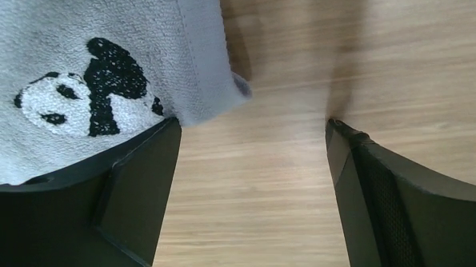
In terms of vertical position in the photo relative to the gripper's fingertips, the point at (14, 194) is further down.
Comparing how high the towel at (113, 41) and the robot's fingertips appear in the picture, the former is higher.
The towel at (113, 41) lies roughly 7.0 centimeters from the fingertips.
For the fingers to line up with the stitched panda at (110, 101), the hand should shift 6.1 centimeters left.
